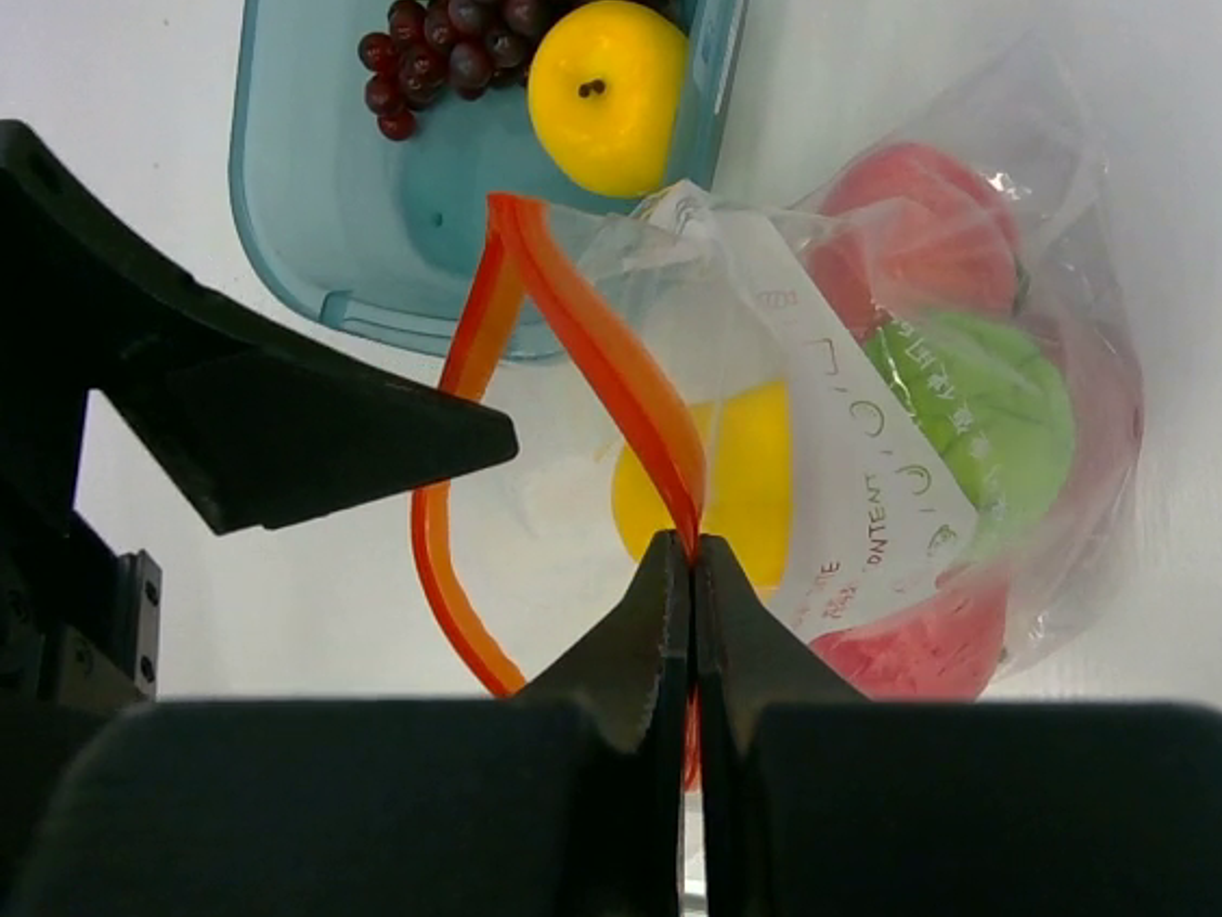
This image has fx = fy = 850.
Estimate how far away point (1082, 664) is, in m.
0.350
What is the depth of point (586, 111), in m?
0.354
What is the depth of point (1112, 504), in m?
0.334
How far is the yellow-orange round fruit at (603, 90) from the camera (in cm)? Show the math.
Actual size ≈ 7.7 cm
Edges: (585, 189), (620, 1)
Apparent size = √((620 - 585)² + (189 - 1)²) = 191 px
Distance from the camera = focal length · actual size / apparent size = 850 · 7.7 / 191 = 34.3 cm
